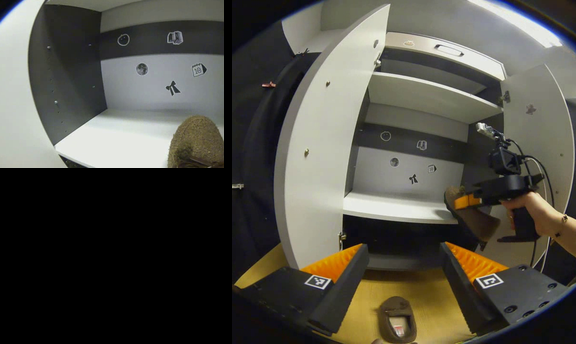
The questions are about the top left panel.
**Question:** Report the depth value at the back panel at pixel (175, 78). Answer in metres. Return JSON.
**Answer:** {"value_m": 0.372}

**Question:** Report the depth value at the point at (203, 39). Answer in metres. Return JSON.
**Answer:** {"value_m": 0.306}

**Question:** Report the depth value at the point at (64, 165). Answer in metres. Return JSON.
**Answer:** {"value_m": 0.303}

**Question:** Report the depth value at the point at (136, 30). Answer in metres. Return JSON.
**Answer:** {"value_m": 0.424}

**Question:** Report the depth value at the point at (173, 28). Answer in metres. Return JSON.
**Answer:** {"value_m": 0.353}

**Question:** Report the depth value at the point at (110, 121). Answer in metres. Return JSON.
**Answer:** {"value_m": 0.419}

